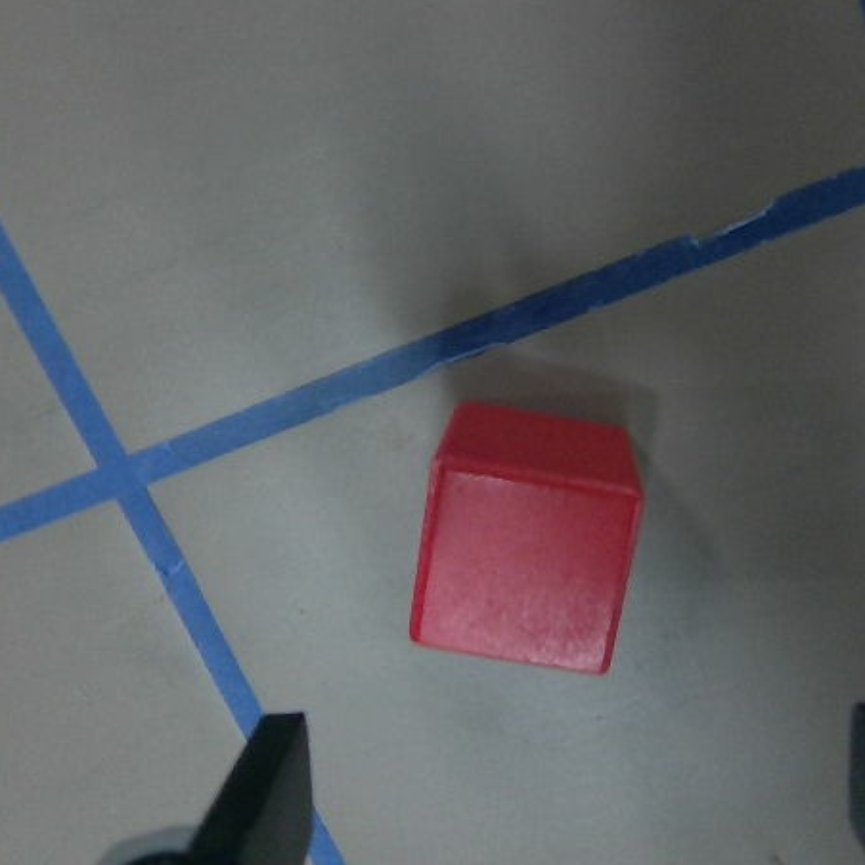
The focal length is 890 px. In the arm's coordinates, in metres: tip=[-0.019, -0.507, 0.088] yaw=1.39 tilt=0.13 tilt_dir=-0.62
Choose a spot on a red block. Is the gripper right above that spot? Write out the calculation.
Red block: at (534, 500)
Spot straight below the gripper: (570, 599)
Error right in the picture ≈ -0.008 m
Error up in the picture ≈ 0.025 m
Picture right, in the arm's axes = (cos(yaw), sin(yaw)) = (cos(1.39), sin(1.39)) = (0.180, 0.984)
Picture up, in the arm's axes = (-sin(yaw), cos(yaw)) = (-0.984, 0.180)
Move = error right × picture right + error up × picture up = -0.008 × (0.180, 0.984) + 0.025 × (-0.984, 0.180) = (-0.026, -0.003) m
Target = tip + move = (-0.019, -0.507) + (-0.026, -0.003) = (-0.045, -0.510) m
Distance to move = √((-0.026)² + (-0.003)²) = 0.026 m
Lined up (within 0.02 m)? 0.026 ≥ 0.02, so no
